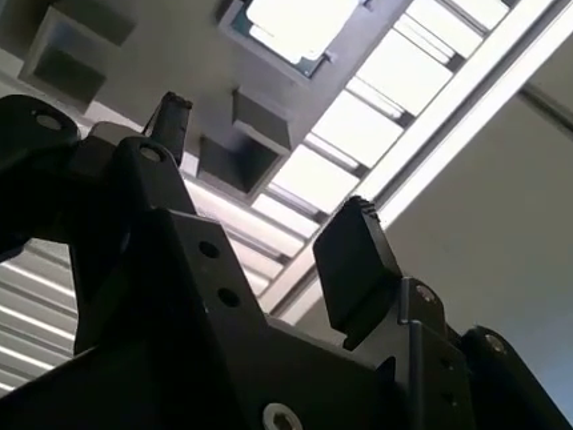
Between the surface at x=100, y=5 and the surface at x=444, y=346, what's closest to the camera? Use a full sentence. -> Looking at the surface at x=100, y=5 and the surface at x=444, y=346, the camera sits closer to the surface at x=444, y=346.
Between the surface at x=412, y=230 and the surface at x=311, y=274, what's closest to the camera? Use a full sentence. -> Looking at the surface at x=412, y=230 and the surface at x=311, y=274, the camera sits closer to the surface at x=311, y=274.
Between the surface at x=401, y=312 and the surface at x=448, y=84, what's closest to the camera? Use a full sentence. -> Looking at the surface at x=401, y=312 and the surface at x=448, y=84, the camera sits closer to the surface at x=401, y=312.
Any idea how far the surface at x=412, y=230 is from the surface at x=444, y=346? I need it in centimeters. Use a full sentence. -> The distance from the surface at x=412, y=230 to the surface at x=444, y=346 is 131 centimetres.
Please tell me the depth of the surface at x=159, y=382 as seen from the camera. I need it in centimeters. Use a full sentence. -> The image puts the surface at x=159, y=382 at a depth of 7 centimetres.
